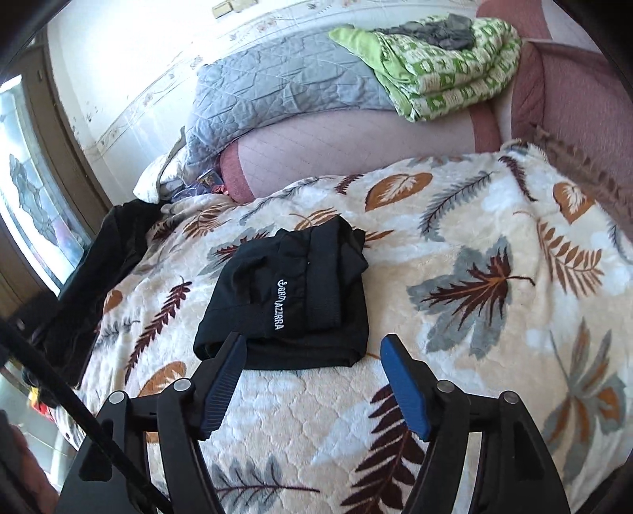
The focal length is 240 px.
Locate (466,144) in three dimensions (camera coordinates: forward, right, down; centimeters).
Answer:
(45.6, 38.3, -31.9)

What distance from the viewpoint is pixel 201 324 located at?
24.8 cm

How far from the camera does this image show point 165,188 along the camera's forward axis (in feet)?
2.193

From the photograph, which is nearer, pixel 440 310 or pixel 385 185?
pixel 440 310

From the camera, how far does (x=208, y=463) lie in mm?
163

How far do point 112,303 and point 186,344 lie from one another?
31.5 cm

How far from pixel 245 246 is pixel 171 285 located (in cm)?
20.9

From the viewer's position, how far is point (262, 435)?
18.1cm

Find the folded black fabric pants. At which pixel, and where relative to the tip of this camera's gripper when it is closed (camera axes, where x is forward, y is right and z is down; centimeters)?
(291,301), offset (11.6, -2.3, -0.7)

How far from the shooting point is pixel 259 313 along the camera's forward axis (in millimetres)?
237

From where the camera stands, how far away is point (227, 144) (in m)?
0.598

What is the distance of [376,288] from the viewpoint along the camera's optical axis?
271 millimetres

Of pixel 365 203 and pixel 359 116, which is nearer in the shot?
pixel 365 203

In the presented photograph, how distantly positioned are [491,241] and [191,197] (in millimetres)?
761

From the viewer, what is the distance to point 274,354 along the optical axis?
0.232m

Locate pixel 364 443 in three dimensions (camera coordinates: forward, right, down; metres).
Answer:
(0.154, 0.041, 0.136)

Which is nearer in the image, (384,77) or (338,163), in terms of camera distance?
(384,77)

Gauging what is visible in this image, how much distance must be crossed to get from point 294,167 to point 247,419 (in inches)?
22.04

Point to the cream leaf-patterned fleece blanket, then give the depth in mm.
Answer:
(455, 245), 270 mm
